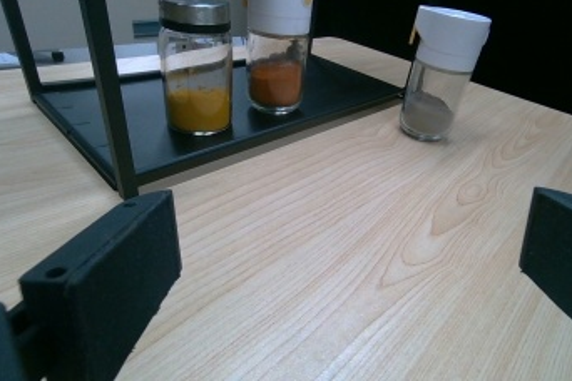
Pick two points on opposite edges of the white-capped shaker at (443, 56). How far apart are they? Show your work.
Physical span ≈ 15.1 cm
Edge pixels: (423, 141), (455, 11)
Span in pixels = √((455 - 423)² + (141 - 11)²) = 134 px
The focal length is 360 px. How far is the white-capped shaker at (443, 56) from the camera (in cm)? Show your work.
Depth = focal length · physical span / span in pixels = 360 · 15.1 / 134 = 40.6 cm
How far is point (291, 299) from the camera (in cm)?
23.3
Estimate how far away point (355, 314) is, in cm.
23.0
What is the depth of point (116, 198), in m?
0.29
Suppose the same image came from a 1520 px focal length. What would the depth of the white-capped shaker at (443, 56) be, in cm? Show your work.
Depth = focal length · physical span / span in pixels = 1520 · 15.1 / 134 = 171.3 cm
